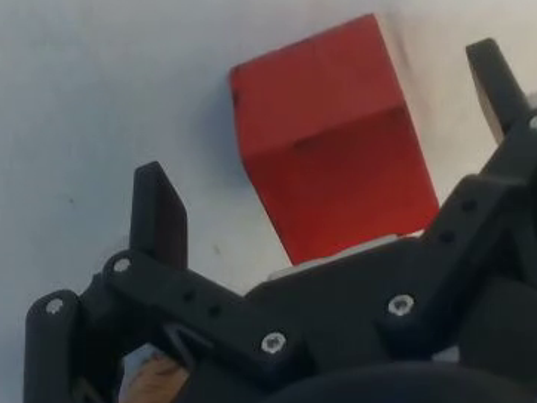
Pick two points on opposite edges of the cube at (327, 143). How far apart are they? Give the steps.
Real size ≈ 4.7 cm
Opposite edges: (245, 171), (409, 116)
Size in the image = √((409 − 245)² + (171 − 116)²) = 173 px
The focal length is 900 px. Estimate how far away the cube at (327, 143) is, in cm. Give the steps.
Distance from the camera = focal length × real size ÷ size in the image = 900 × 4.7 ÷ 173 = 24.5 cm
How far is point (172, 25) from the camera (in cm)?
27.9
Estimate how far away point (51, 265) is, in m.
0.34
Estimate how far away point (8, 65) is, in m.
0.29
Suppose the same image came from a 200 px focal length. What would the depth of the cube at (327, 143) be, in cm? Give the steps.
Distance from the camera = focal length × real size ÷ size in the image = 200 × 4.7 ÷ 173 = 5.4 cm
